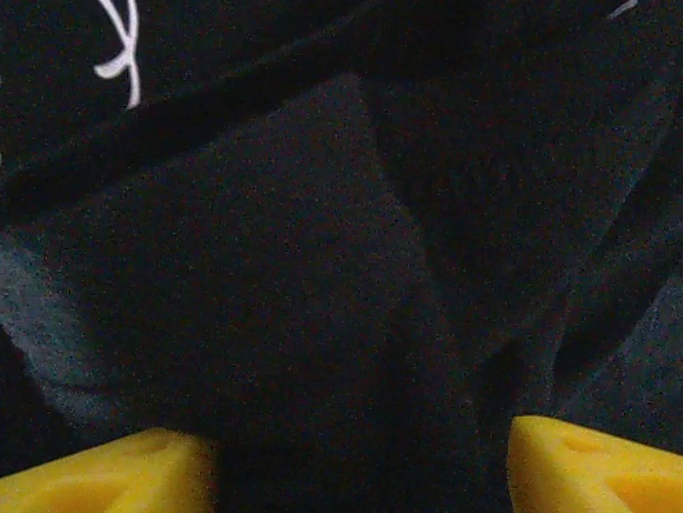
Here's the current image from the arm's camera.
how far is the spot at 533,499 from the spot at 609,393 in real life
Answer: 10.0 cm
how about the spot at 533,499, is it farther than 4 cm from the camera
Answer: yes
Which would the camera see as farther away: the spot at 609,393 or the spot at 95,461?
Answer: the spot at 609,393
